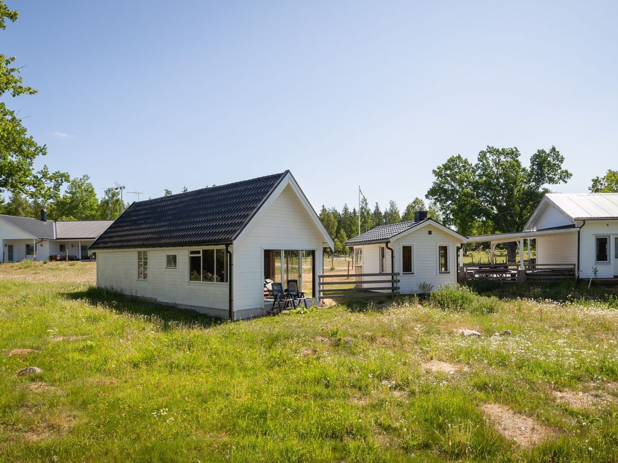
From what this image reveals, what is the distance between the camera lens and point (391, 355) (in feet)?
31.3

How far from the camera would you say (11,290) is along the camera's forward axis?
20235 mm

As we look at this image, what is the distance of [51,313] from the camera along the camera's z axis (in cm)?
1406

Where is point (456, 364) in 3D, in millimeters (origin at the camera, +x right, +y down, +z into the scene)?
(3365, 3047, 9158)

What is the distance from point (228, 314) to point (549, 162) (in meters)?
39.1

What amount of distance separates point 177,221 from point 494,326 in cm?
1373

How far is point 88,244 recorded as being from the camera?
172ft

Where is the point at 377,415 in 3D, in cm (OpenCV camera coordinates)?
(107, 289, 627)

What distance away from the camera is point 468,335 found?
39.1ft

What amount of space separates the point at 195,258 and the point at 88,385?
9.17m

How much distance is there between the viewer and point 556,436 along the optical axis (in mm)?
5682

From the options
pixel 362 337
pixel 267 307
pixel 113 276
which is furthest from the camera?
pixel 113 276

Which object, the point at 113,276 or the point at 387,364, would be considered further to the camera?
the point at 113,276

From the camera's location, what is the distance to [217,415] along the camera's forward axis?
20.3ft

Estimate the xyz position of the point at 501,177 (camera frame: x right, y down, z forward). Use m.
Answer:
(19.93, -5.57, 41.48)

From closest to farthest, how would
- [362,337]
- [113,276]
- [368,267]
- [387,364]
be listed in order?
1. [387,364]
2. [362,337]
3. [113,276]
4. [368,267]

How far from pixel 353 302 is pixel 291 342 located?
30.5 feet

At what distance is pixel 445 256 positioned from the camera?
78.5 ft

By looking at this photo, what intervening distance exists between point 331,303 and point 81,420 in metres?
13.8

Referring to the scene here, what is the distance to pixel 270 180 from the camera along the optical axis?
17.1 metres

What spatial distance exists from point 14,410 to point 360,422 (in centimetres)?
545

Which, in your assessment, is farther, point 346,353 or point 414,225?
point 414,225
